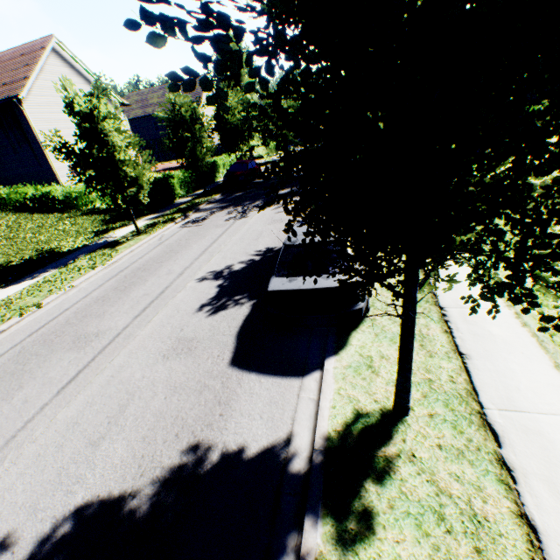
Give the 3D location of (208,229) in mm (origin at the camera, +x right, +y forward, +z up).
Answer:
(-3327, 13062, 2347)

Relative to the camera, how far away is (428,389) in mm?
4012

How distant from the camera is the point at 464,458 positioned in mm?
3193

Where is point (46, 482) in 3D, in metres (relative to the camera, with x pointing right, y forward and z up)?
(-3.16, 3.79, -2.74)

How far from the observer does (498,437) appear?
10.9 ft

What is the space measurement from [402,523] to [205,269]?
7.88 meters

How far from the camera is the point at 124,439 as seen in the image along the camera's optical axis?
418cm

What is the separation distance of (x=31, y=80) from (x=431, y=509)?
32346 millimetres

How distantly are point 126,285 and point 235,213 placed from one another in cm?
752

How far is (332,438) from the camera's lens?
3.61m

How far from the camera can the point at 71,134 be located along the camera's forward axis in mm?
24359

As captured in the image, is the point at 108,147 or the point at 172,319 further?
the point at 108,147

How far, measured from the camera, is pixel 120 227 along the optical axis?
15906 mm

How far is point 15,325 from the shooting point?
310 inches

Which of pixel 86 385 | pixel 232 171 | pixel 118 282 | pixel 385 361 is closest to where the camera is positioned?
pixel 385 361

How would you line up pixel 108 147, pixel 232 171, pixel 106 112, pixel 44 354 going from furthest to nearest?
pixel 232 171 > pixel 108 147 > pixel 106 112 > pixel 44 354

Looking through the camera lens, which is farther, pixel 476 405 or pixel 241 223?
pixel 241 223

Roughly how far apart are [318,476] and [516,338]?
3.91 metres

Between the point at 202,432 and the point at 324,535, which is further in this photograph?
the point at 202,432

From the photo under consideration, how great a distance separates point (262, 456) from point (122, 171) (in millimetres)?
13060

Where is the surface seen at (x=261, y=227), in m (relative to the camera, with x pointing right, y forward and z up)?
(-0.82, 12.17, 2.30)

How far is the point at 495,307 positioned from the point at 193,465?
12.8 feet

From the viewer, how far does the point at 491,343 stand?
4574 millimetres
